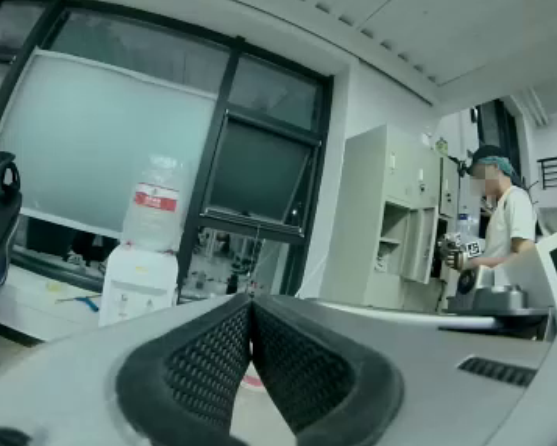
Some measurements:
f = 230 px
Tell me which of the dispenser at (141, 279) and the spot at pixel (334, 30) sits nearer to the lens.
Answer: the dispenser at (141, 279)
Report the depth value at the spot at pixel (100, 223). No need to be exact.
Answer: approx. 1.4 m
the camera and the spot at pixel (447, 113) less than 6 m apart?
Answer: yes
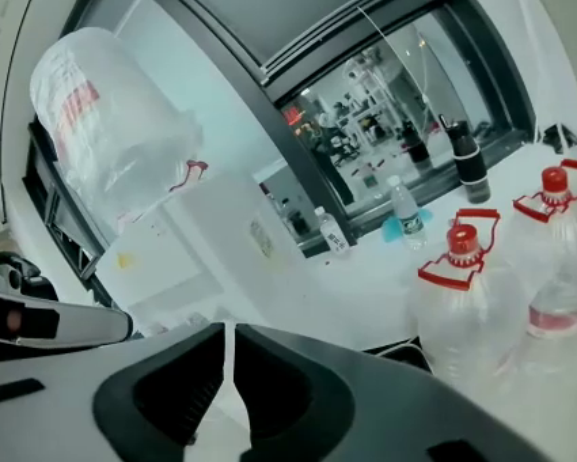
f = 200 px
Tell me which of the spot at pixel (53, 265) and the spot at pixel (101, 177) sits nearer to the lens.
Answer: the spot at pixel (101, 177)
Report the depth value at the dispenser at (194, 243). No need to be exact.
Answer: approx. 0.2 m
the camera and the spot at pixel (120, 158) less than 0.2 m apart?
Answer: no
